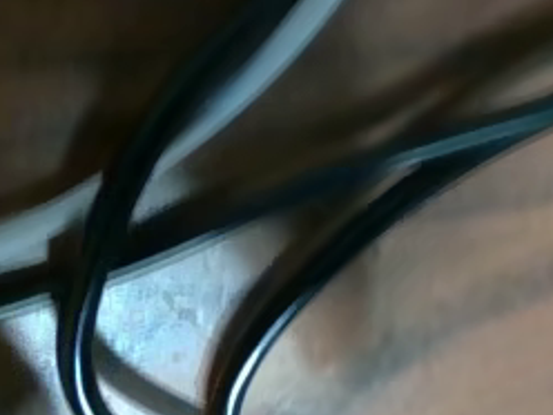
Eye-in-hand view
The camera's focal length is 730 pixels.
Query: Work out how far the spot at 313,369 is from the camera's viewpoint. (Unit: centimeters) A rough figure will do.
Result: Around 11 cm.
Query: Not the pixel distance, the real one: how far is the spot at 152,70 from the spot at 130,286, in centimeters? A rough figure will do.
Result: Close to 3 cm.
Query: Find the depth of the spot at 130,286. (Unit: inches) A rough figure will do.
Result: It's 4 in away.
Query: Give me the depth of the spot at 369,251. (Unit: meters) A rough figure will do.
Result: I'd estimate 0.10 m.
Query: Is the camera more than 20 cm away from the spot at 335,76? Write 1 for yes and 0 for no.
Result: 0
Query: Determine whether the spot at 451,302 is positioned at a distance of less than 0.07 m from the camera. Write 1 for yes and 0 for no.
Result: 0
